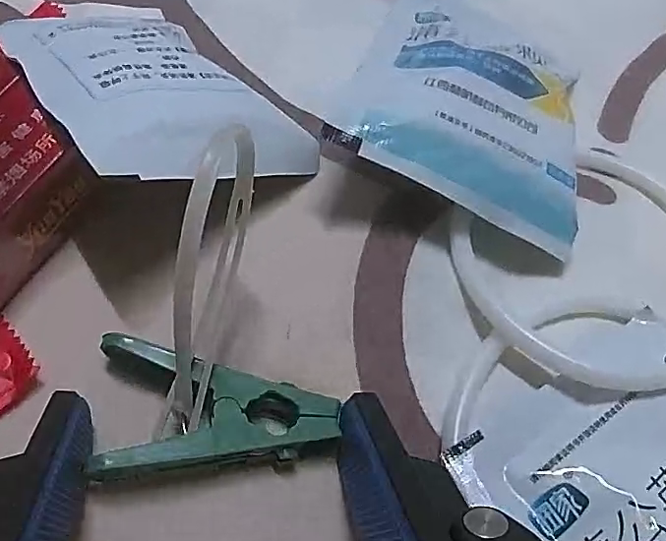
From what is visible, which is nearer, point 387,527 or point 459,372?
point 387,527

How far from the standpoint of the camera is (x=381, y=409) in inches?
4.46

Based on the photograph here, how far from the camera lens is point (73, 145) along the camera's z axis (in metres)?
0.126

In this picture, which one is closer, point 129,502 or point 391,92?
point 129,502

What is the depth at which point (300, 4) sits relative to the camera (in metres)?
0.207

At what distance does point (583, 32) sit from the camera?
0.213 metres

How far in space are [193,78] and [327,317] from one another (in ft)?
0.228

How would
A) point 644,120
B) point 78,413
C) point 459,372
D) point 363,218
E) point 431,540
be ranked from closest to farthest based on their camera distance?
point 431,540, point 78,413, point 459,372, point 363,218, point 644,120

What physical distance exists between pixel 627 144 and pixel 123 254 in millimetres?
155

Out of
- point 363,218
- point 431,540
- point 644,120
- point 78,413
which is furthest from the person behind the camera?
point 644,120

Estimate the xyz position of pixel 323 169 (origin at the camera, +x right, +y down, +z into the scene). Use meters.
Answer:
(-0.002, -0.027, 0.160)

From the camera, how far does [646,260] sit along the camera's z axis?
152 mm

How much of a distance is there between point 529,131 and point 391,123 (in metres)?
0.038

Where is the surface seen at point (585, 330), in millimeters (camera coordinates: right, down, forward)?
(60, 14, 135)

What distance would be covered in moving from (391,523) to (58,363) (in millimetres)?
81

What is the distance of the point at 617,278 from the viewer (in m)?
0.148

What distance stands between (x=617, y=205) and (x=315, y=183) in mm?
88

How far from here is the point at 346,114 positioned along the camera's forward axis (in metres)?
0.141

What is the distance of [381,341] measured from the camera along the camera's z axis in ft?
0.437

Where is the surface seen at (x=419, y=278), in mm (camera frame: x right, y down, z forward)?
(20, 2, 142)

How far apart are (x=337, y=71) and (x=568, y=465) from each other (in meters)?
0.133

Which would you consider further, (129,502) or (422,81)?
(422,81)

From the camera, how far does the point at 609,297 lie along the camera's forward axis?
0.143m
